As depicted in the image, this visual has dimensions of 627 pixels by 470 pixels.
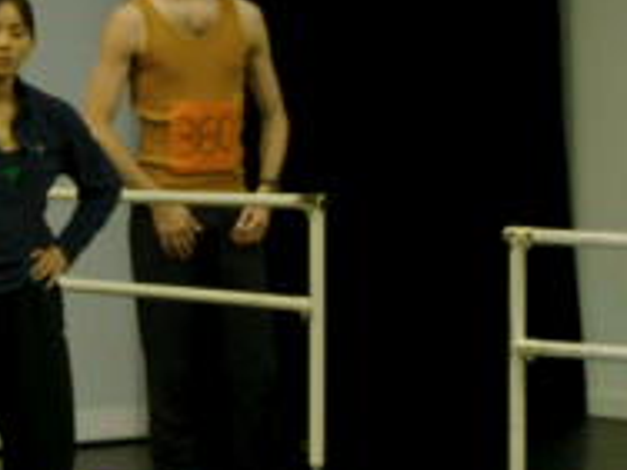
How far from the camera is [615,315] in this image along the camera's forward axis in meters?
8.14

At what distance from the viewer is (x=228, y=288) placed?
522cm

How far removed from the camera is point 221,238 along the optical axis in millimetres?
5225

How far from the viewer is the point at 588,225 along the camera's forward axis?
826 centimetres

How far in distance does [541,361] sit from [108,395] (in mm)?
1554

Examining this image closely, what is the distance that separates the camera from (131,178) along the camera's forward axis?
5.24m

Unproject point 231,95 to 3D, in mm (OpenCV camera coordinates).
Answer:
(-205, -350, 5549)

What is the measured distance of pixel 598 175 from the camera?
321 inches

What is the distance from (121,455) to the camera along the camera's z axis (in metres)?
7.45

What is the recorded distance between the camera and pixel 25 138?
4.44m

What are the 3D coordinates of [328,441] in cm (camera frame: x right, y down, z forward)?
(5, 69, 741)

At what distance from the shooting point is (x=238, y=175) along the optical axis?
558cm

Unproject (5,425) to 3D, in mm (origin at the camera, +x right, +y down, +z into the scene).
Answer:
(-605, 373, 4330)
